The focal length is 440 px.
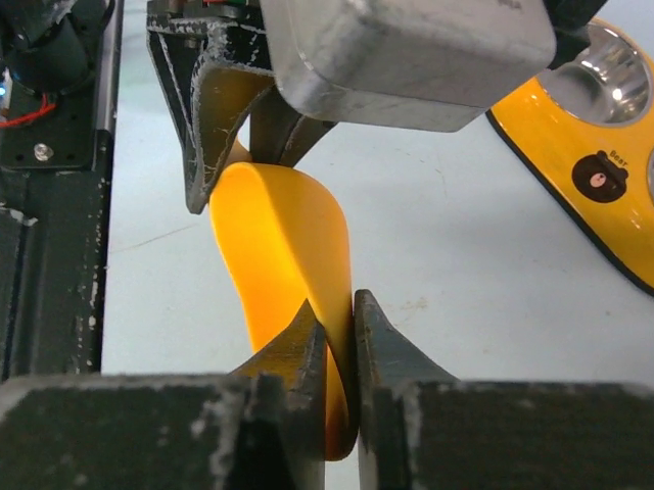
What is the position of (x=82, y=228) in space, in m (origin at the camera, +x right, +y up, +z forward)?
(-0.207, 0.014, 0.377)

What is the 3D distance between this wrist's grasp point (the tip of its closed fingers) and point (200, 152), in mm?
76

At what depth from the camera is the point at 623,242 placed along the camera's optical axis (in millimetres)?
419

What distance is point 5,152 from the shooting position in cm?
38.3

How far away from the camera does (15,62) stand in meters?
0.36

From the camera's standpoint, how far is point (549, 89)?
483 millimetres

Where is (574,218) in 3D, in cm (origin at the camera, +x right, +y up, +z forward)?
(25.3, 2.7, 43.8)

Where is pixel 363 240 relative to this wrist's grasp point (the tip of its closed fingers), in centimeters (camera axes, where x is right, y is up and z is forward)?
(2.9, 2.2, 25.7)

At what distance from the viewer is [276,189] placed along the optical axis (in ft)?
0.52

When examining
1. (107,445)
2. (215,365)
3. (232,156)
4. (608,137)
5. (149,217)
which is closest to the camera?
(107,445)

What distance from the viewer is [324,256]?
5.78 inches

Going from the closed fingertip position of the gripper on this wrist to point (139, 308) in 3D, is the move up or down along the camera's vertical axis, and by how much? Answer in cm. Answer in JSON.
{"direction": "down", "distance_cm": 3.4}

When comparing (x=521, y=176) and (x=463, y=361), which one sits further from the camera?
(x=521, y=176)

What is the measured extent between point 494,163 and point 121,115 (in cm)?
37.0

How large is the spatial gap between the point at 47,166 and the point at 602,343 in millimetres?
525

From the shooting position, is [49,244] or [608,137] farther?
[608,137]

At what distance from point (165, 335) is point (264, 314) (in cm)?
22.0

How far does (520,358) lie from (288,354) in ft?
1.18

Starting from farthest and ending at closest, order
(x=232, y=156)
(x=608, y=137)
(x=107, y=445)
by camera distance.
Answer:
1. (x=608, y=137)
2. (x=232, y=156)
3. (x=107, y=445)

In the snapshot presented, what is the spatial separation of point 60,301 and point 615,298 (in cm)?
50.0

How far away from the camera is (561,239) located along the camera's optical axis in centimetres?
43.3

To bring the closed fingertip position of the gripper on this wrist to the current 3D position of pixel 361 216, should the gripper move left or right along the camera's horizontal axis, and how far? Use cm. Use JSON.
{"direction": "right", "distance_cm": 2.8}

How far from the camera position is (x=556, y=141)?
432 millimetres

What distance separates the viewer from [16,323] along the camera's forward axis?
34.7cm

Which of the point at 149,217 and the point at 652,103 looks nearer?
the point at 149,217

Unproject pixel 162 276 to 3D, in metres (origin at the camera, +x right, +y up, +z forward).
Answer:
(-0.137, -0.026, 0.374)

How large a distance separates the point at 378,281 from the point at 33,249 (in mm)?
290
